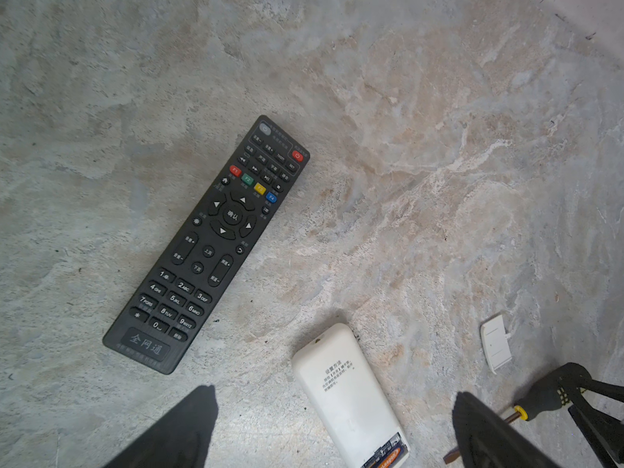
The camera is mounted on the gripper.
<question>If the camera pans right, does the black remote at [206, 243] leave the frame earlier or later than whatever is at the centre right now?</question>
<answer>Earlier.</answer>
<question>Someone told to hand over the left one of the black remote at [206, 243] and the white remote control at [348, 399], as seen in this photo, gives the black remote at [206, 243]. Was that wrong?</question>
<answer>No.</answer>
